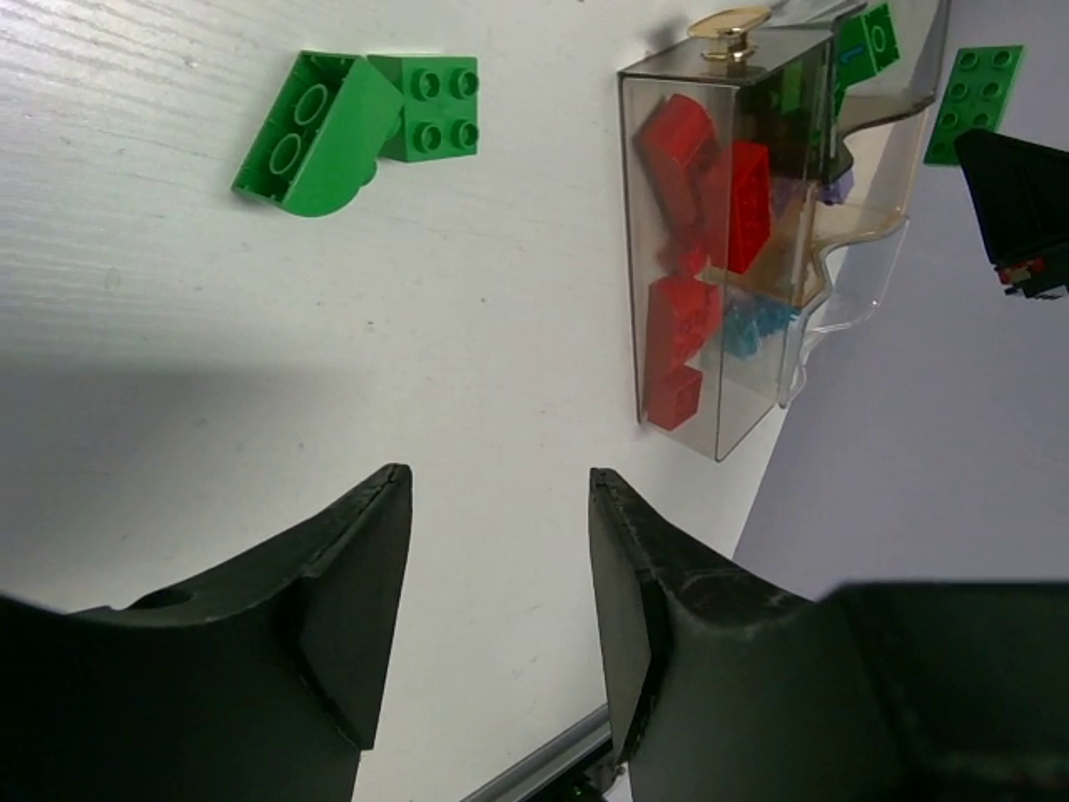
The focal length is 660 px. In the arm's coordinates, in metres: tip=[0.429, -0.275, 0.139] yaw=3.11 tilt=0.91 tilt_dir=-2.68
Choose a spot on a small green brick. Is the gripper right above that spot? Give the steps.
Small green brick: at (977, 92)
Spot straight below the gripper: (244, 345)
Offset right in the image ≈ 0.379 m
Offset up in the image ≈ 0.065 m
Image right, in the arm's axes = (cos(yaw), sin(yaw)) = (cos(3.11), sin(3.11)) = (-1.000, 0.032)
Image up, in the arm's axes = (-sin(yaw), cos(yaw)) = (-0.032, -1.000)
Move = offset right × image right + offset up × image up = 0.379 × (-1.000, 0.032) + 0.065 × (-0.032, -1.000) = (-0.381, -0.053) m
New position = tip + move = (0.429, -0.275) + (-0.381, -0.053) = (0.048, -0.328) m
Distance to move = √((-0.381)² + (-0.053)²) = 0.385 m
Lined up (within 0.02 m)? 0.385 ≥ 0.02, so no
